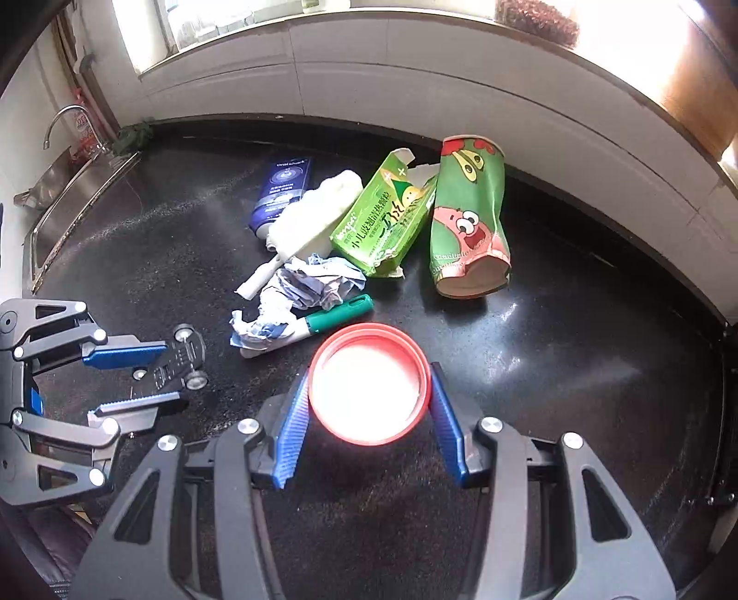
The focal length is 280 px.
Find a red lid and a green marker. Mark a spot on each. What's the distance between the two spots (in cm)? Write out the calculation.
Red lid: pixel (370, 375), depth ≈ 11.5 cm
Green marker: pixel (318, 321), depth ≈ 18.6 cm
Difference in the image plane ≈ 3.8 cm
Depth difference = 18.6 - 11.5 = 7.1 cm
Total distance = √(difference in the image plane² + depth difference²) = √(3.8² + 7.1²) = 8.1 cm
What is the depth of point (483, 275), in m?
0.178
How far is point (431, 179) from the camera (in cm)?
21.7
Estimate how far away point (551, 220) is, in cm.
22.5
